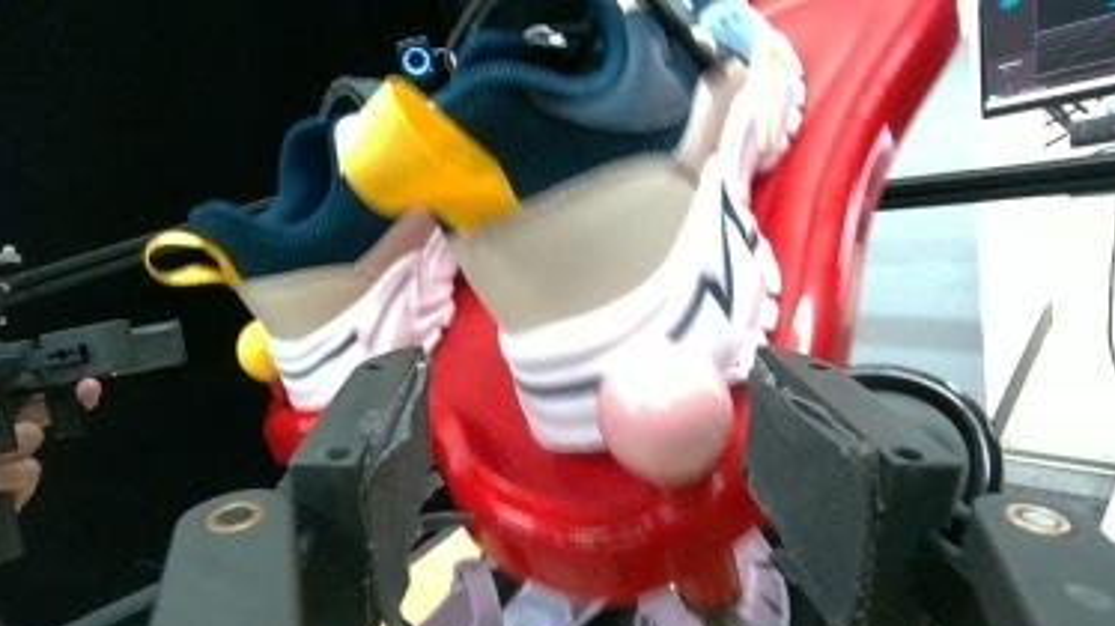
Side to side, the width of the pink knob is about 29 mm.
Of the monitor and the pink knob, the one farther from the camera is the monitor.
